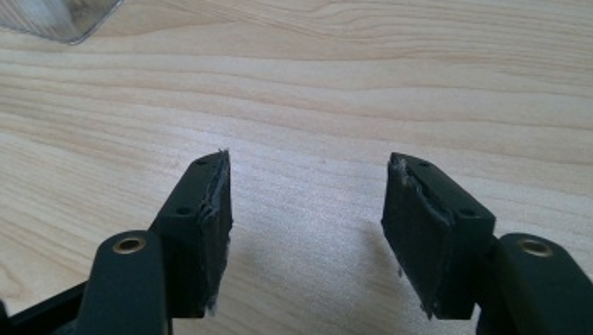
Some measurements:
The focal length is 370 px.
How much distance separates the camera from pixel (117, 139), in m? 0.137
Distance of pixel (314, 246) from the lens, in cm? 11.5
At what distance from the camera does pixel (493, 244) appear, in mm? 71
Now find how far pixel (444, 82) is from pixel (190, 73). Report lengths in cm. 10.3
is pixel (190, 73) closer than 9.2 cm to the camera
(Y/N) N
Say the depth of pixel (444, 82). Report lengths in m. 0.148
